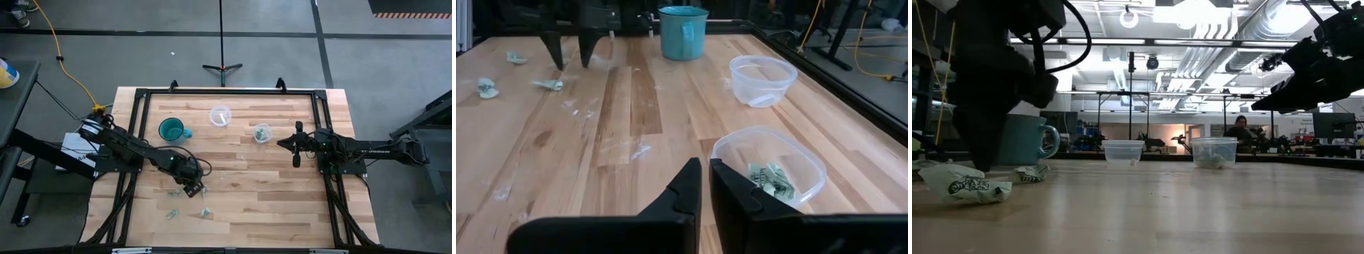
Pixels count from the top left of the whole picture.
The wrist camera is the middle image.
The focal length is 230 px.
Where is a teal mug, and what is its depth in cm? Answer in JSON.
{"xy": [682, 32], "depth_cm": 46.6}
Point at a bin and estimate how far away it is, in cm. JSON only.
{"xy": [767, 169], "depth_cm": 22.2}
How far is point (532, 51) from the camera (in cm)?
52.6
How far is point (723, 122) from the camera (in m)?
0.33
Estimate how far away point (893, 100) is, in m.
2.02
